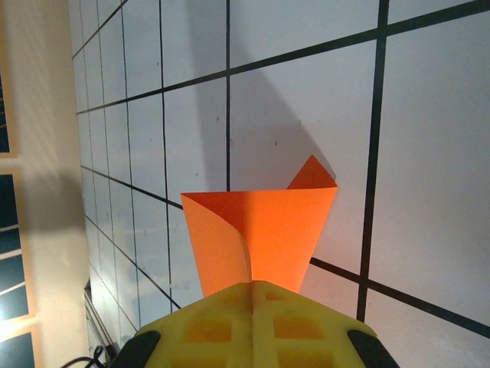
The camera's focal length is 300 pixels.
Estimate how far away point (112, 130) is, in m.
0.397
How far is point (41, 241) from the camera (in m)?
0.645
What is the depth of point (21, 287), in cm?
63.4
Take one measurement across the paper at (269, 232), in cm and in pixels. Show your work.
Physical size ≈ 6.7 cm
Endpoints: (193, 251), (326, 218)
Size in the image = √((326 − 193)² + (251 − 218)²) = 137 px
